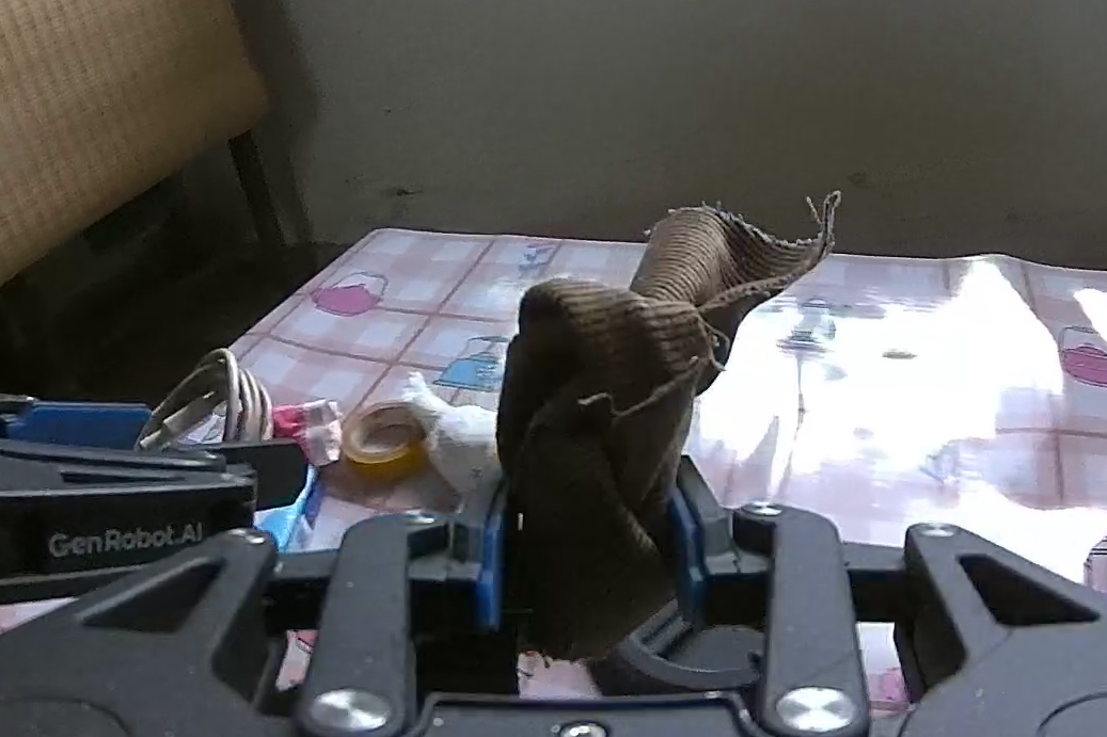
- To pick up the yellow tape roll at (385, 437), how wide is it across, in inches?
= 2.1
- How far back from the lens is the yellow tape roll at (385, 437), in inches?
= 20.1
